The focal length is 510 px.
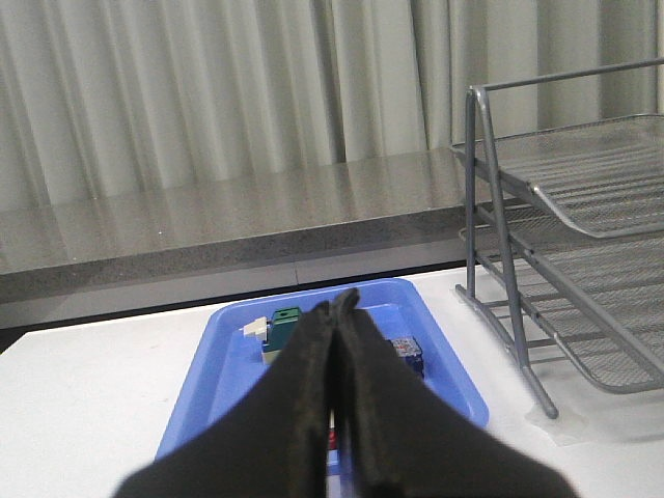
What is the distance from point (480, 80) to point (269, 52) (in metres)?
0.527

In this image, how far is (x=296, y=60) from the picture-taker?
1.257 meters

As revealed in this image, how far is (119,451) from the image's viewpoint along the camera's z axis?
46.5 centimetres

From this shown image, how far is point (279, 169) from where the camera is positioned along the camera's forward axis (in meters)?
1.300

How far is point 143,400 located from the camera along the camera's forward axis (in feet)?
1.771

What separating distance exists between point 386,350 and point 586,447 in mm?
367

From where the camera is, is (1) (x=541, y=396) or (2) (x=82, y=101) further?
(2) (x=82, y=101)

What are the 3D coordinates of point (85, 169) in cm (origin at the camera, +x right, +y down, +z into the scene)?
(-63.7, -14.5, 132.1)

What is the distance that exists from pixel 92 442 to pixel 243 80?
0.968 metres

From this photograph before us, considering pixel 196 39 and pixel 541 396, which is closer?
pixel 541 396

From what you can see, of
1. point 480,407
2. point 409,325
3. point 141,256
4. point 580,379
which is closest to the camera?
point 480,407

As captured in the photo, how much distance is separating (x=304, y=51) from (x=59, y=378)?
0.905 metres

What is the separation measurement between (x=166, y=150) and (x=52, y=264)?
586 millimetres

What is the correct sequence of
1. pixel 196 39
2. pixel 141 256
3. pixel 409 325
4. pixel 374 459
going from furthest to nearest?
pixel 196 39 → pixel 141 256 → pixel 409 325 → pixel 374 459

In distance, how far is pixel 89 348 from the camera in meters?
0.685

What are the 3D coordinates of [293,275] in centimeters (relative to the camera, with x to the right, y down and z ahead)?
(-6.0, 7.5, 76.9)

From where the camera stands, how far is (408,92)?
125.5 cm

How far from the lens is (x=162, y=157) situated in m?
1.286

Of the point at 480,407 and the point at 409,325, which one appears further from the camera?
the point at 409,325

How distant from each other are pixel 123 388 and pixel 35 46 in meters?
0.998

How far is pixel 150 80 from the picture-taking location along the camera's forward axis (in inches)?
49.00

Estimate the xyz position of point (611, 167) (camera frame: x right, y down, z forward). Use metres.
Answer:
(0.304, -0.064, 0.560)

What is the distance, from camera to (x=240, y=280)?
76.8cm
